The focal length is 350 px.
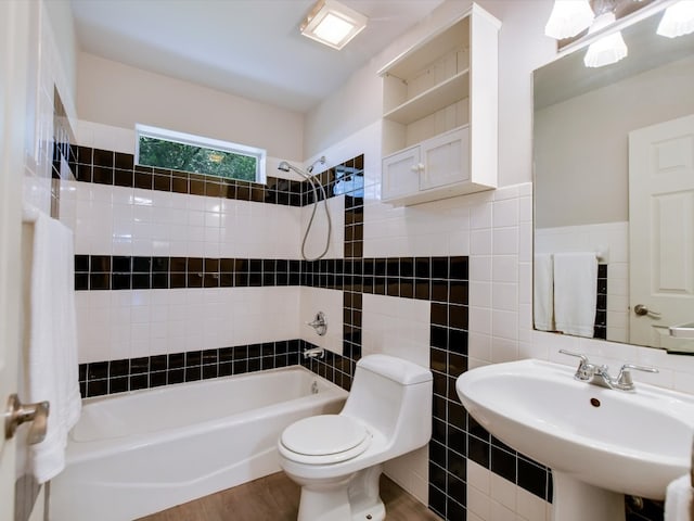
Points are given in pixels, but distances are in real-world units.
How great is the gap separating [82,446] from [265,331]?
1.31 m

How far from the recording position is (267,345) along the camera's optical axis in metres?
2.74

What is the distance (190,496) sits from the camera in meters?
1.75

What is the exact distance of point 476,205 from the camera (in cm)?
155

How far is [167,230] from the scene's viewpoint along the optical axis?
2355 mm

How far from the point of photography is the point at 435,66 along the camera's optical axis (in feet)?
5.79

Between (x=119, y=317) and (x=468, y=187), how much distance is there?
2.21 m

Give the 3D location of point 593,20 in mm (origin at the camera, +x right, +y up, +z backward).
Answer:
(860, 837, -1205)

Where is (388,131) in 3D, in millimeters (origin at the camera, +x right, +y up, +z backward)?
(227, 699, -1881)

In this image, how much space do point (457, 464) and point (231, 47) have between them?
2.58 metres

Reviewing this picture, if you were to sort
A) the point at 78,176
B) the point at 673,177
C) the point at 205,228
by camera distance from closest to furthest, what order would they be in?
the point at 673,177 < the point at 78,176 < the point at 205,228

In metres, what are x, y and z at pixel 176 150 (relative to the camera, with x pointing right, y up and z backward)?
(-1.24, 0.80, -2.51)

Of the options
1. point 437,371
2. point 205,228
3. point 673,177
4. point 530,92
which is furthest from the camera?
point 205,228

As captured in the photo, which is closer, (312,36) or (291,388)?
(312,36)

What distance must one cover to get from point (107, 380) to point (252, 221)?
1.40m

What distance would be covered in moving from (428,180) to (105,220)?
1982mm

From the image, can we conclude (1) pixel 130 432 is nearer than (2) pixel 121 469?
No

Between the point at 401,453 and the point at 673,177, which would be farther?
the point at 401,453

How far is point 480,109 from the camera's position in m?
1.43

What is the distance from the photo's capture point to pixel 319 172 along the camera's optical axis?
2.71m

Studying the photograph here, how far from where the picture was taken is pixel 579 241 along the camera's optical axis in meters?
1.25

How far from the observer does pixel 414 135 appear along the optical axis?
1898 millimetres

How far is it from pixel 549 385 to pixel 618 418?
0.64 feet
